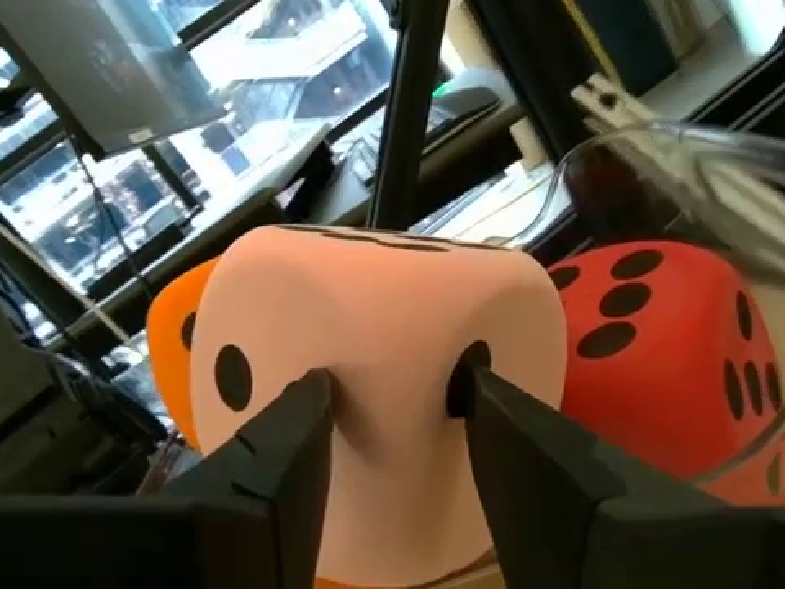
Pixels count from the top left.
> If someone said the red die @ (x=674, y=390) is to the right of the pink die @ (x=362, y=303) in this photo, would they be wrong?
no
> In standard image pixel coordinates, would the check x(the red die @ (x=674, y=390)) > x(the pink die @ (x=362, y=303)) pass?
yes
